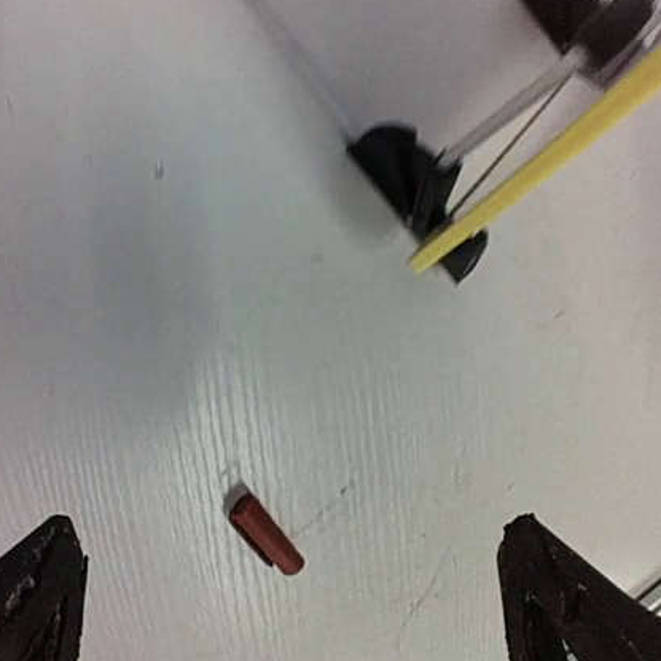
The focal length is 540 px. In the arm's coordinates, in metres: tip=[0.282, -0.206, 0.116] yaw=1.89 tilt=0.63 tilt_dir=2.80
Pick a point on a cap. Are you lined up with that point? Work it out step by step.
Cap: pixel (265, 532)
Spot straight below the gripper: (176, 419)
Error right in the image ≈ 0.033 m
Error up in the image ≈ -0.050 m
Image right, in the arm's axes = (cos(yaw), sin(yaw)) = (cos(1.89), sin(1.89)) = (-0.314, 0.949)
Image up, in the arm's axes = (-sin(yaw), cos(yaw)) = (-0.949, -0.314)
Move = error right × image right + error up × image up = 0.033 × (-0.314, 0.949) + (-0.050) × (-0.949, -0.314) = (0.037, 0.047) m
Goal = tip + move = (0.282, -0.206) + (0.037, 0.047) = (0.319, -0.159) m
Length of the move = √(0.037² + 0.047²) = 0.060 m
Lined up (within 0.02 m)? 0.060 ≥ 0.02, so no
